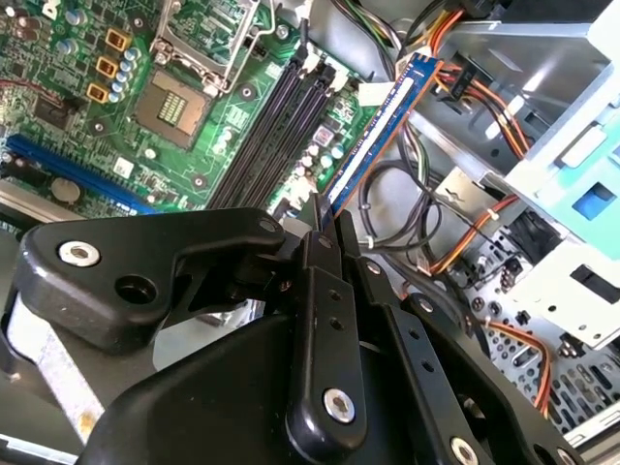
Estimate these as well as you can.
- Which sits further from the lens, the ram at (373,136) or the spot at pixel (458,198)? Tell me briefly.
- The spot at pixel (458,198) is the farther one.
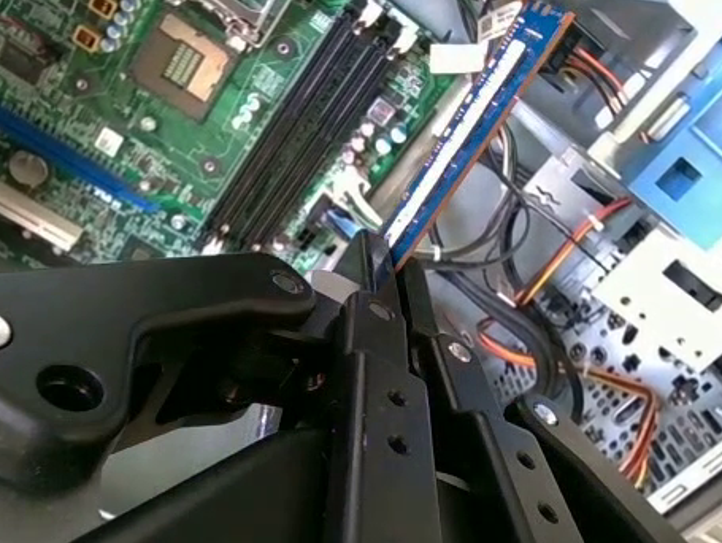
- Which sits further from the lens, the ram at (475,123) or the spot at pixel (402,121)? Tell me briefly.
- The spot at pixel (402,121) is the farther one.
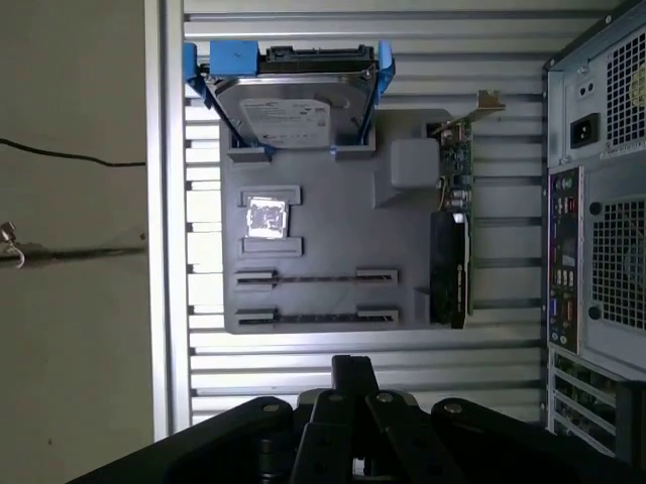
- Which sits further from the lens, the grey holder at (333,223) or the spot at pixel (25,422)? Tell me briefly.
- The spot at pixel (25,422) is the farther one.
